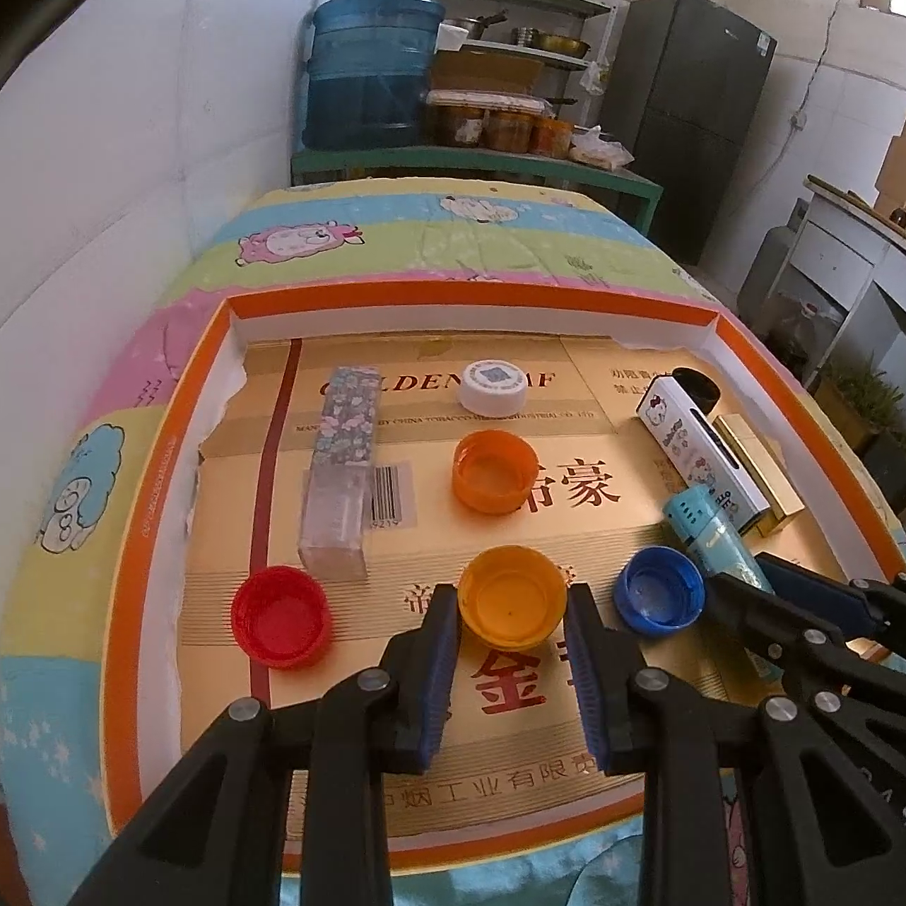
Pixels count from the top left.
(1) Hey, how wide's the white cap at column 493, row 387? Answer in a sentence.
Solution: For the white cap at column 493, row 387, the width is 2.8 cm.
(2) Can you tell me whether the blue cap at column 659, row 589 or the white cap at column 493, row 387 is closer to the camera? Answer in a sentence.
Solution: For the blue cap at column 659, row 589 versus the white cap at column 493, row 387, closer to the camera is the blue cap.
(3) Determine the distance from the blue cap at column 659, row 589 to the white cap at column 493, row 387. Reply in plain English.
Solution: Straight-line distance, the blue cap at column 659, row 589 to the white cap at column 493, row 387: 10.4 cm.
